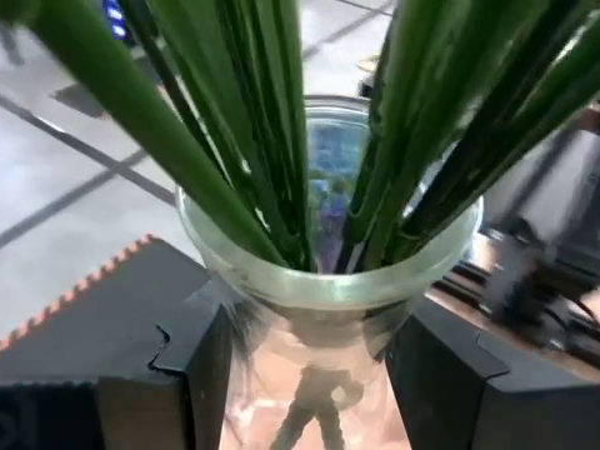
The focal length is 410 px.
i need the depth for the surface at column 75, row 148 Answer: The surface at column 75, row 148 sits about 218.2cm away.
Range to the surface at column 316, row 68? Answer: The depth is 302.9cm.
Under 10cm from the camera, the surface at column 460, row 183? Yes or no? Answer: yes
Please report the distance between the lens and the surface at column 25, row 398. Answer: Around 3.3cm.
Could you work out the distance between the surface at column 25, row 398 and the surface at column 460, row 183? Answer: Roughly 6.2cm.
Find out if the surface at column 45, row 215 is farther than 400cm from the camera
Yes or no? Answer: no
